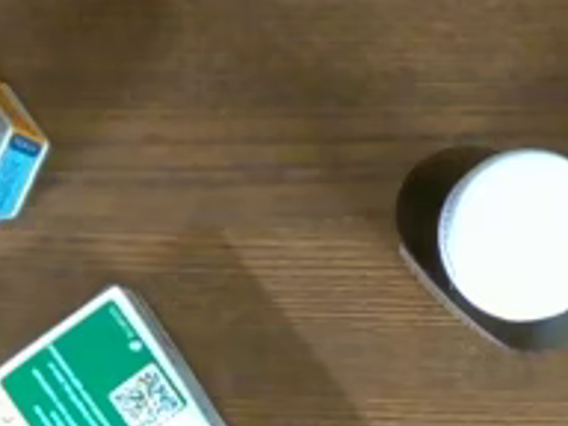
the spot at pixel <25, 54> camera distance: 29.5 centimeters
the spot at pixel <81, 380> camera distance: 25.2 centimeters
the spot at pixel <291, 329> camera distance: 27.6 centimeters
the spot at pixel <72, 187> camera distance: 28.9 centimeters
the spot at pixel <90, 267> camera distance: 28.6 centimeters
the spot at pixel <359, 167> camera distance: 27.9 centimeters
